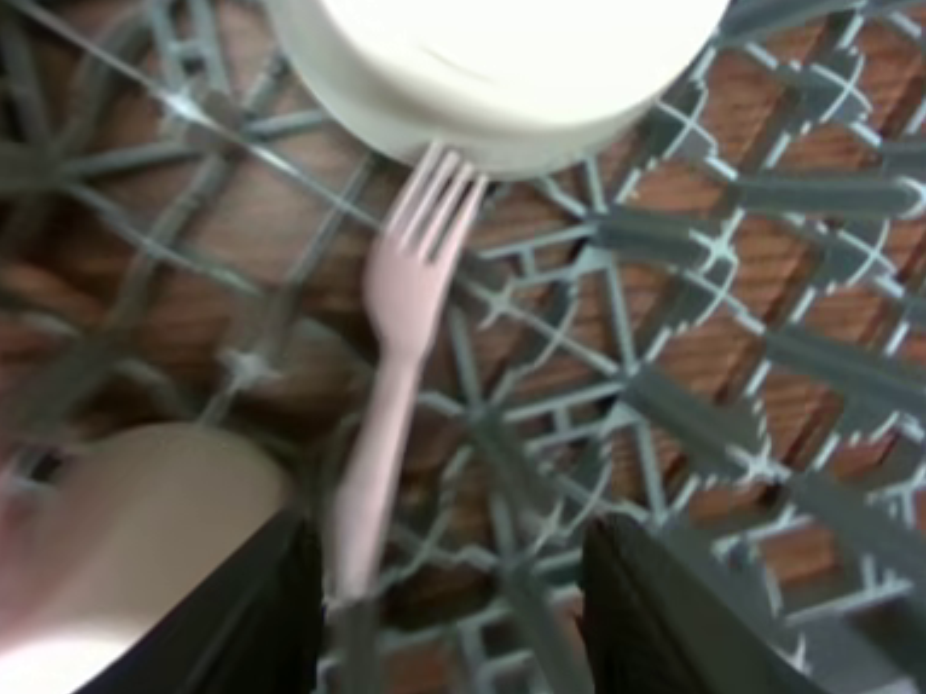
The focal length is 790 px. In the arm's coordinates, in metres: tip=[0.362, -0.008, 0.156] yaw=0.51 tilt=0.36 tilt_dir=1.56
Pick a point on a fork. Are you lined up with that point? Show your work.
Fork: at (417, 252)
Going straight down, the gripper lands at: (377, 359)
Gap right in the picture ≈ 0.008 m
Gap up in the picture ≈ 0.027 m
Picture right, in the arm's axes = (cos(yaw), sin(yaw)) = (cos(0.51), sin(0.51)) = (0.873, 0.488)
Picture up, in the arm's axes = (-sin(yaw), cos(yaw)) = (-0.488, 0.873)
Move = gap right × picture right + gap up × picture up = 0.008 × (0.873, 0.488) + 0.027 × (-0.488, 0.873) = (-0.006, 0.027) m
Goal = tip + move = (0.362, -0.008) + (-0.006, 0.027) = (0.356, 0.019) m
Distance to move = √((-0.006)² + 0.027²) = 0.028 m
Lined up (within 0.02 m)? 0.028 ≥ 0.02, so no
